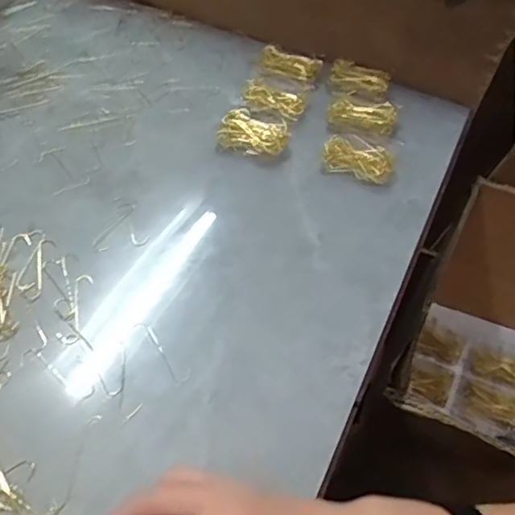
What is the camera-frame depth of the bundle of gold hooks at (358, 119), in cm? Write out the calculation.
Edge pixels: (328, 110), (397, 120)
Physical span across the line of sight ≈ 7.4 cm
Apparent span = sqrt((397 - 328)^2 + (120 - 110)^2) = 70 px
Focal length ≈ 550 px
Depth = focal length * physical span / apparent span = 550 * 7.4 / 70 = 58.1 cm
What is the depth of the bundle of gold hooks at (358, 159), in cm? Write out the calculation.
Edge pixels: (322, 149), (393, 167)
Physical span across the line of sight ≈ 7.3 cm
Apparent span = sqrt((393 - 322)^2 + (167 - 149)^2) = 73 px
Depth = focal length * physical span / apparent span = 550 * 7.3 / 73 = 55.0 cm
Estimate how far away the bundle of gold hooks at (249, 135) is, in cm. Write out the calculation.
Edge pixels: (219, 125), (289, 141)
Physical span across the line of sight ≈ 7.4 cm
Apparent span = sqrt((289 - 219)^2 + (141 - 125)^2) = 72 px
Depth = focal length * physical span / apparent span = 550 * 7.4 / 72 = 56.5 cm
